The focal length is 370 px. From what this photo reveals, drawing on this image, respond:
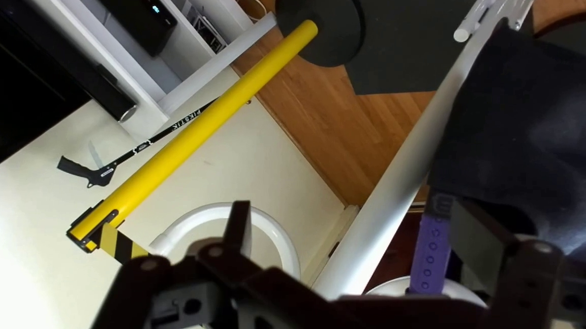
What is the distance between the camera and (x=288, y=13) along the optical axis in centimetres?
139.9

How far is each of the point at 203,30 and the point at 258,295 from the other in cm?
151.5

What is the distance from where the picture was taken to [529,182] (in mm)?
214

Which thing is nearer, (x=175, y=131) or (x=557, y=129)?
(x=557, y=129)

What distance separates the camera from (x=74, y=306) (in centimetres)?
128.8

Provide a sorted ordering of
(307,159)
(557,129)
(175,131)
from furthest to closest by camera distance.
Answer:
(307,159) > (175,131) > (557,129)

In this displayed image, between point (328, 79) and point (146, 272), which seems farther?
point (328, 79)

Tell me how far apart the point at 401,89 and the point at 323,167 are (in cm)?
74.5

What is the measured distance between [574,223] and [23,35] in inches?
53.71

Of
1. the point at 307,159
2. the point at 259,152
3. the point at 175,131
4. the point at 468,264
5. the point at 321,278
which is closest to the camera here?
the point at 468,264

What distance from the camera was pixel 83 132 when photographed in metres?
1.379

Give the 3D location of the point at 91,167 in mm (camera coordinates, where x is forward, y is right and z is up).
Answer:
(1341, -734, -10)

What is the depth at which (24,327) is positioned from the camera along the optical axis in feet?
3.929

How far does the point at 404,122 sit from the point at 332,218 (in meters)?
0.803

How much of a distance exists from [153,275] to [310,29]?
1.330 m

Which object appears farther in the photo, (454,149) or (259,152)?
(259,152)

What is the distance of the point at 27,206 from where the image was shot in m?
1.241

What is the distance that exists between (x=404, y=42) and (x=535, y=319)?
1284mm

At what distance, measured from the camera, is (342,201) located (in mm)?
2158

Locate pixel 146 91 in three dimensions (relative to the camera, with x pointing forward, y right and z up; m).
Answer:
(1.130, -0.448, 0.225)

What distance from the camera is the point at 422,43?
121.3 centimetres

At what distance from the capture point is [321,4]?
1285 millimetres

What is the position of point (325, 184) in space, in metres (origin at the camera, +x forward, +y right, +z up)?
(2.095, 0.181, -0.113)
